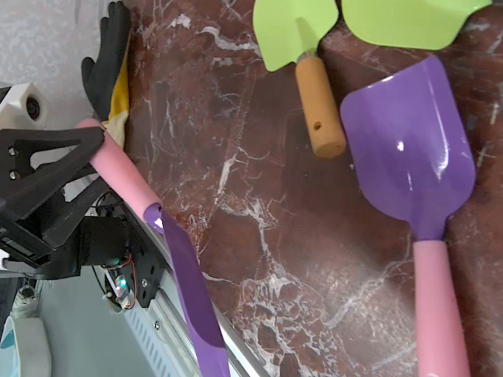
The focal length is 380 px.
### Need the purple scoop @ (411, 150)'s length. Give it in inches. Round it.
4 inches.

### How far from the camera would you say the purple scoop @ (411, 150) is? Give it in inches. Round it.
9 inches.

